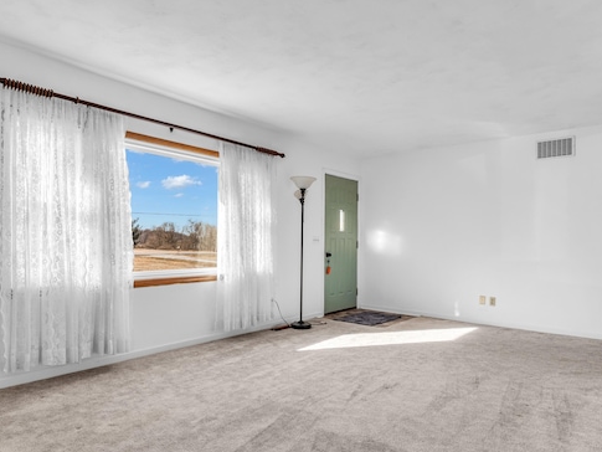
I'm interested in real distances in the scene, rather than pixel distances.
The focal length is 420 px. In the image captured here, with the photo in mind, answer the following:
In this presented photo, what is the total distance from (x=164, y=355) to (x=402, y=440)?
252cm

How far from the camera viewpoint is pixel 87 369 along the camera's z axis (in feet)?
11.5

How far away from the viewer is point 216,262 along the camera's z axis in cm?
482

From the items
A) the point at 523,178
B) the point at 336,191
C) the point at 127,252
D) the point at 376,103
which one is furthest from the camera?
the point at 336,191

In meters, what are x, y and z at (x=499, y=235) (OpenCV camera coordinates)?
(2.68, 0.14, 5.86)

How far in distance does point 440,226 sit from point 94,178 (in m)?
4.79

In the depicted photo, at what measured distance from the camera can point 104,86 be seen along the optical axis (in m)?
3.76

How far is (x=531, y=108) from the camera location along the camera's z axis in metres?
4.68

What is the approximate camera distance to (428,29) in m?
3.00

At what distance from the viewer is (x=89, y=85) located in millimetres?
3647

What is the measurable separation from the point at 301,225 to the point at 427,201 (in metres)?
2.03

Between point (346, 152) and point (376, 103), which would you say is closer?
point (376, 103)

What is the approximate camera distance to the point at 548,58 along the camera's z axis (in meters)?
3.47

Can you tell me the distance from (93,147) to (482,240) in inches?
197

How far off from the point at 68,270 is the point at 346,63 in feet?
9.14

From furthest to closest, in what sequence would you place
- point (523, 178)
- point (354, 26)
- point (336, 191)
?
point (336, 191) > point (523, 178) > point (354, 26)

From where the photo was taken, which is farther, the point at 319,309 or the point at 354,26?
the point at 319,309

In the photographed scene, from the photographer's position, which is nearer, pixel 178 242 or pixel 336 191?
pixel 178 242

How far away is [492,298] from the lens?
588 cm

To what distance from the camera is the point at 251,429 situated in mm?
2451

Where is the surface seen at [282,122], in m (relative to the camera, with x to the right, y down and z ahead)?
(-0.23, -1.24, 5.19)

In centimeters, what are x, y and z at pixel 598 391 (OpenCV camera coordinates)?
(227, 127, 325)

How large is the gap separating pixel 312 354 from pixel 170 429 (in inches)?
77.7
